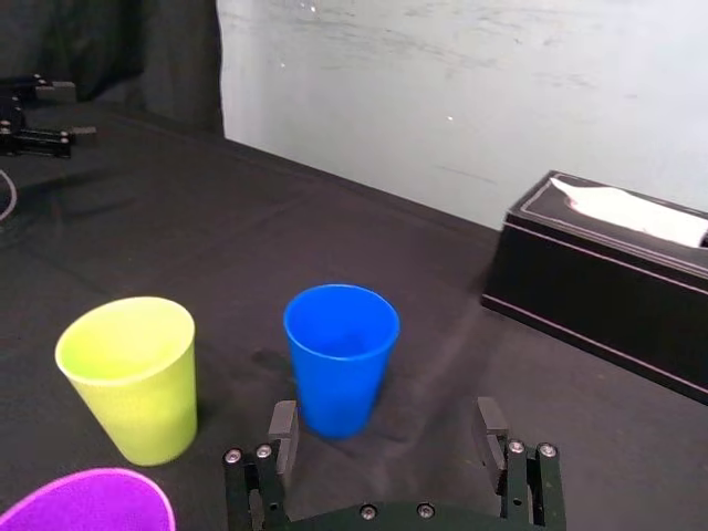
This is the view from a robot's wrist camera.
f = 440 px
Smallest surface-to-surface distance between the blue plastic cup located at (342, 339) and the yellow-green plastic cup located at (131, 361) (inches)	2 inches
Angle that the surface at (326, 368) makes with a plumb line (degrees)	7 degrees
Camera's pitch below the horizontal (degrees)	34 degrees
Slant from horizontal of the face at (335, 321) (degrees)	81 degrees
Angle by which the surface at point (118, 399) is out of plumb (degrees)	6 degrees
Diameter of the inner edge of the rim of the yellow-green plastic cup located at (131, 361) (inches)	2 inches
